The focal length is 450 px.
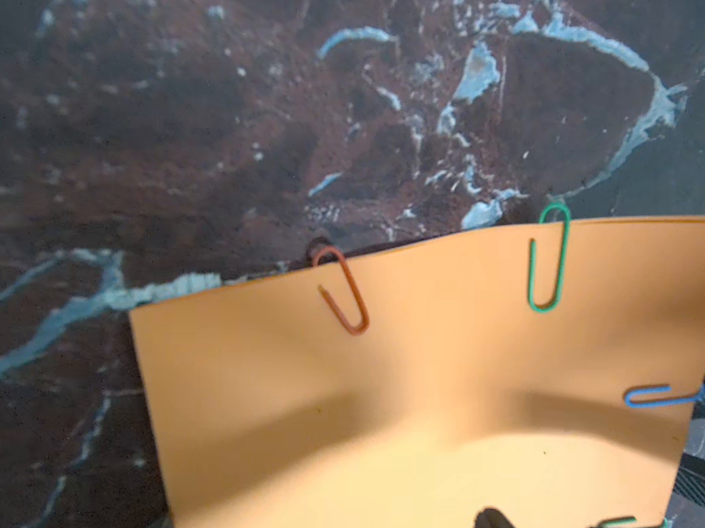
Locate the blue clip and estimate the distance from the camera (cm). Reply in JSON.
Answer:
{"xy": [658, 396], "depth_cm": 14.8}

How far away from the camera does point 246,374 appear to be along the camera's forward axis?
0.094 metres

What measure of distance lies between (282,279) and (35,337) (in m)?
0.046

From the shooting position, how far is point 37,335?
76mm

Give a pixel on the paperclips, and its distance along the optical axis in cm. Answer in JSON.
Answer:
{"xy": [548, 257], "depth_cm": 12.9}

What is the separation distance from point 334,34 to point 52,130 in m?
0.054

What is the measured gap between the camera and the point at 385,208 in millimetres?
105

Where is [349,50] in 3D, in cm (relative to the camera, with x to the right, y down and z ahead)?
(-0.1, -4.1, 9.3)

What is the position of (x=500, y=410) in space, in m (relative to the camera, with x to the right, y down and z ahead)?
(0.041, 0.039, 0.131)

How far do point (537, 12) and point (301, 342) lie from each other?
0.308 ft

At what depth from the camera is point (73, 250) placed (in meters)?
0.076

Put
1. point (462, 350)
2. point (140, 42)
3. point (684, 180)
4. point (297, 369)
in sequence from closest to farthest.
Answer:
point (140, 42)
point (297, 369)
point (462, 350)
point (684, 180)

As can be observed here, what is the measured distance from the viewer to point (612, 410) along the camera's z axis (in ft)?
0.478

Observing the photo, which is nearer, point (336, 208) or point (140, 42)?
point (140, 42)

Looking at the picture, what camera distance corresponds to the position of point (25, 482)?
79 millimetres

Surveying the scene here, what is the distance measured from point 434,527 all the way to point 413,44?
0.118m

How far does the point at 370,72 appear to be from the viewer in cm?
9.7

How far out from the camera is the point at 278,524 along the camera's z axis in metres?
0.104

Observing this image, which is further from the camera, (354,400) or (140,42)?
(354,400)
